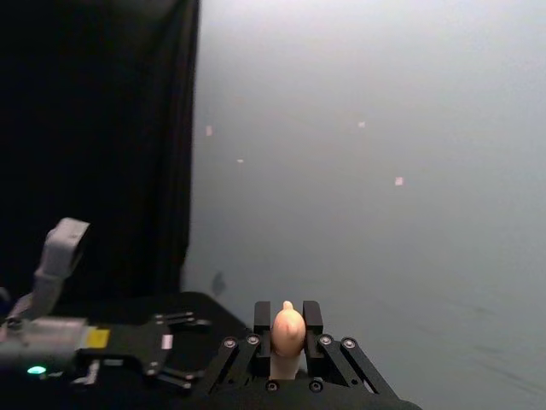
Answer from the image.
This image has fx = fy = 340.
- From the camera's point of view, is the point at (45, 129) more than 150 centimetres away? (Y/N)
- N
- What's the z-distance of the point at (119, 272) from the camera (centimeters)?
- 97.4 centimetres
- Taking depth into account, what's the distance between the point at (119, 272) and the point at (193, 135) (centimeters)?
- 46.0 centimetres
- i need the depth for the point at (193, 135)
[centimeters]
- 102.1 centimetres
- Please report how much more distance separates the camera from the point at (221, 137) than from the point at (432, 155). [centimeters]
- 44.8 centimetres
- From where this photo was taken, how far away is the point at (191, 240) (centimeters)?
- 101.4 centimetres
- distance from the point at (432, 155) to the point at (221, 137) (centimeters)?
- 57.4 centimetres
